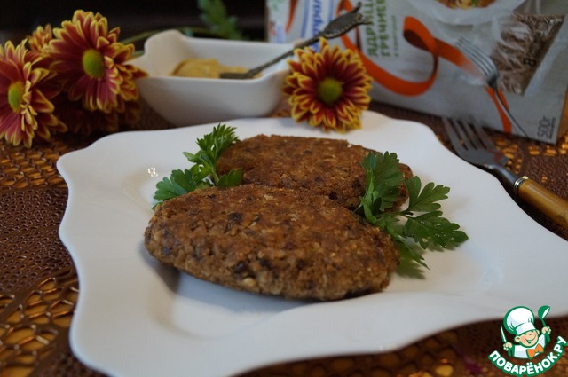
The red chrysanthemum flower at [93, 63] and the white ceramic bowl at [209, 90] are 7 cm apart.
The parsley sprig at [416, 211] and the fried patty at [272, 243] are 9 cm apart.
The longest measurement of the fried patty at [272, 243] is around 11 cm.
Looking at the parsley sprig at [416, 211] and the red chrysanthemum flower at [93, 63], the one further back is the red chrysanthemum flower.
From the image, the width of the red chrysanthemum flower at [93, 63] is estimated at 6 cm.
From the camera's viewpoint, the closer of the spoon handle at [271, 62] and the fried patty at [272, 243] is the fried patty.
